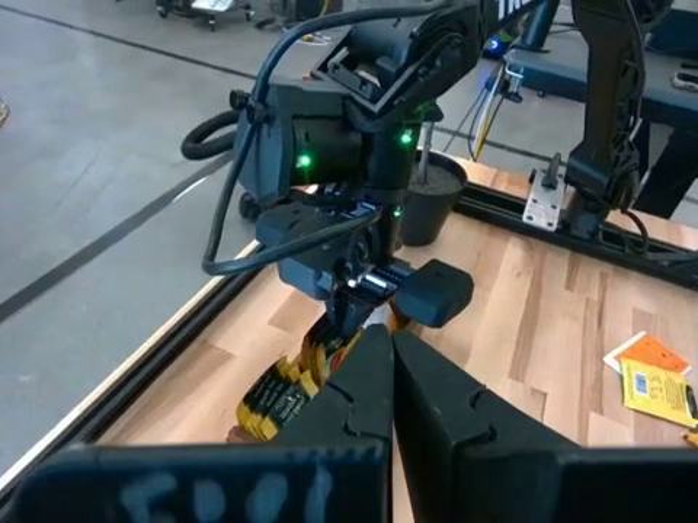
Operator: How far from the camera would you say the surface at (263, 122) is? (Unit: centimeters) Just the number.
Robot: 28.7
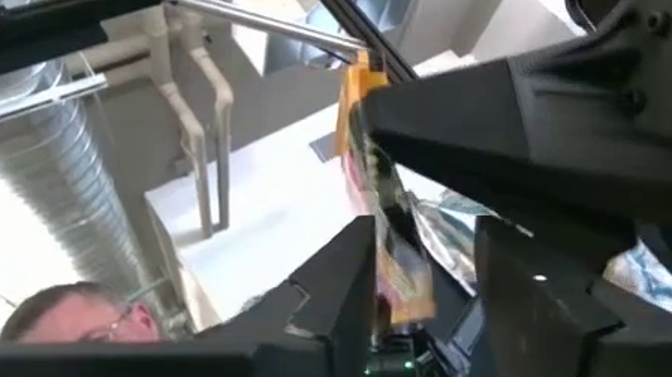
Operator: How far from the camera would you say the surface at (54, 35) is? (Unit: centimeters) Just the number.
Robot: 75.2
